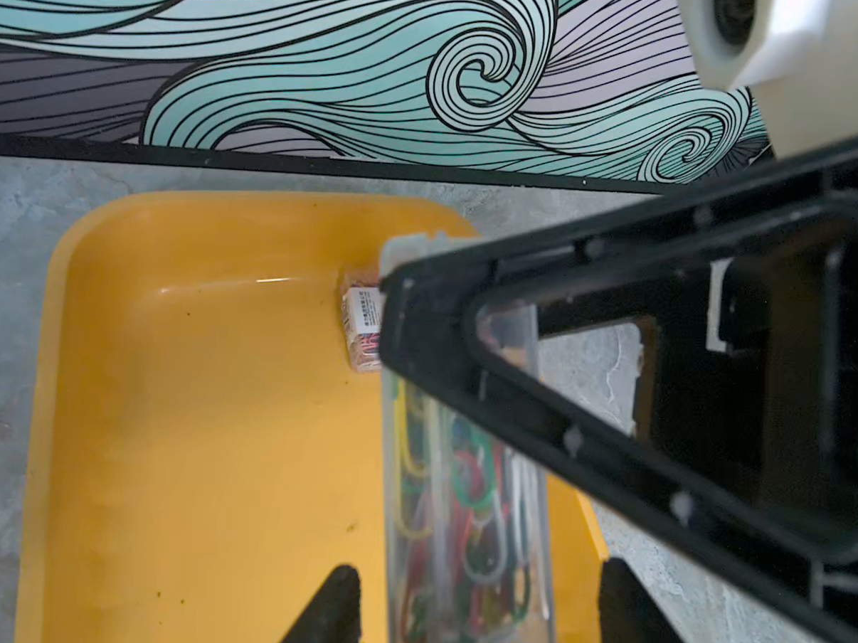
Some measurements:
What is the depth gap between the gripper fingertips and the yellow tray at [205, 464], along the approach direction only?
About 14.4 cm along the axis.

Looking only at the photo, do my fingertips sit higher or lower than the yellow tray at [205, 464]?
The fingertips are lower in the photo.

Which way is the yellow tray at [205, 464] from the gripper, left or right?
Pretty sure it's left.

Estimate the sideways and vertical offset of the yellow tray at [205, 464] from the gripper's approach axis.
The gripper should go 15.6 cm left and 11.1 cm down.

